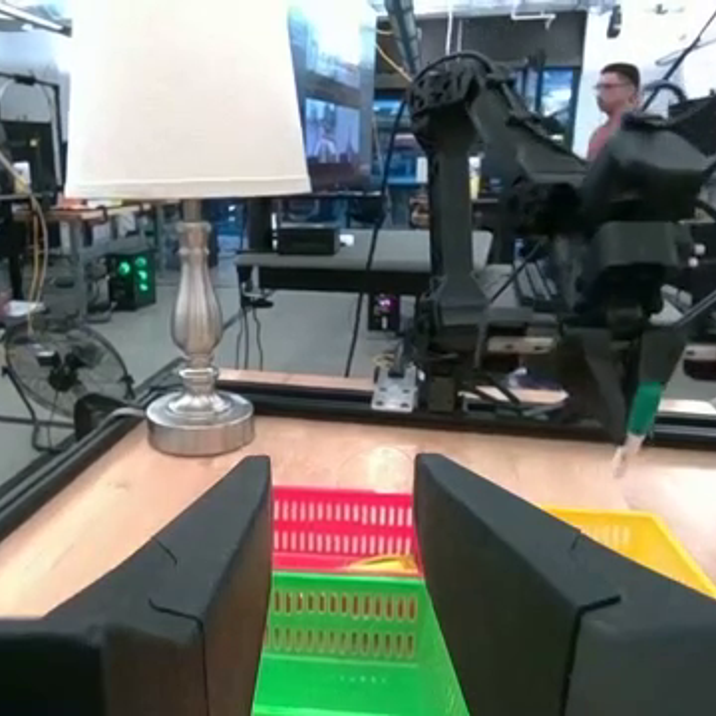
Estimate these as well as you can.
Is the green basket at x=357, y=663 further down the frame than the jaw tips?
yes

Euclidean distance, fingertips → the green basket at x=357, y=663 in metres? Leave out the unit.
0.339

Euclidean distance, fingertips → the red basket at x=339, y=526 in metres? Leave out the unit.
0.419

